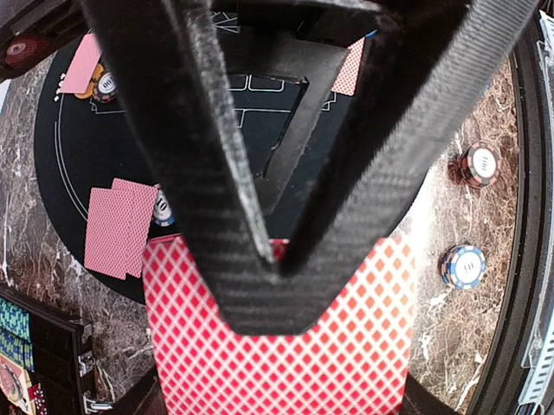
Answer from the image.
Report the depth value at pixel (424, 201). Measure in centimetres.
It's about 24.7 centimetres away.
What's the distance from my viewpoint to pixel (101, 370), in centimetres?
Approximately 27.3 centimetres.
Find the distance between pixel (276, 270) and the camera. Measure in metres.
0.047 metres, roughly.
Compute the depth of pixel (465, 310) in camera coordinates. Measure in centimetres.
23.5 centimetres.
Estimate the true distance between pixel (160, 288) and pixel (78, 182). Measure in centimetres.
That's roughly 29.4 centimetres.
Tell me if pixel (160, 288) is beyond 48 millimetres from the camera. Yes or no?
Yes
